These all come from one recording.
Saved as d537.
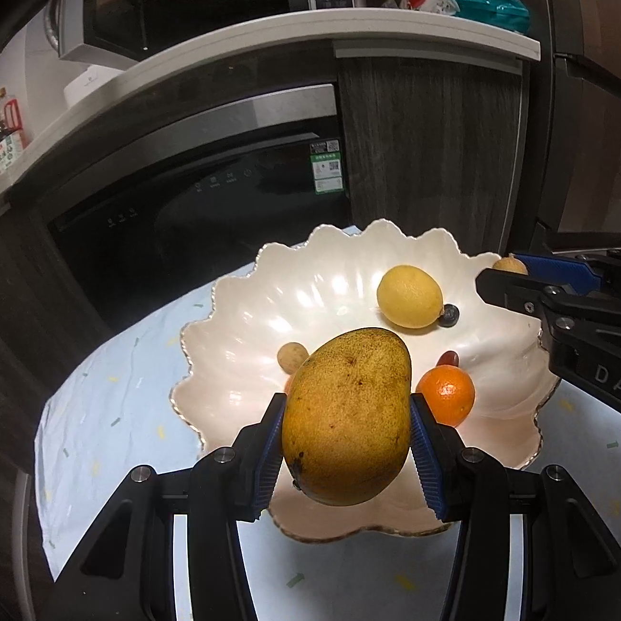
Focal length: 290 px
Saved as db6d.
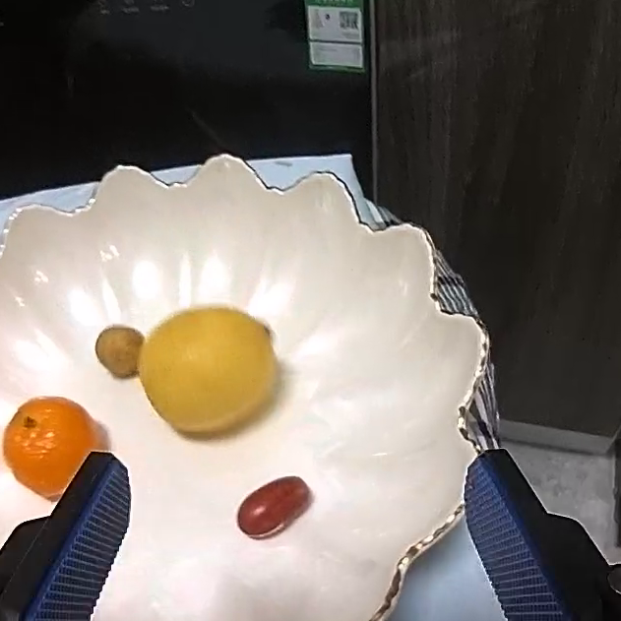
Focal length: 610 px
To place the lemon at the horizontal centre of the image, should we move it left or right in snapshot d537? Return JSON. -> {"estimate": "left"}
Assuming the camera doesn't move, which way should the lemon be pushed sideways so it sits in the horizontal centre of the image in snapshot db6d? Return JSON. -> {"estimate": "right"}
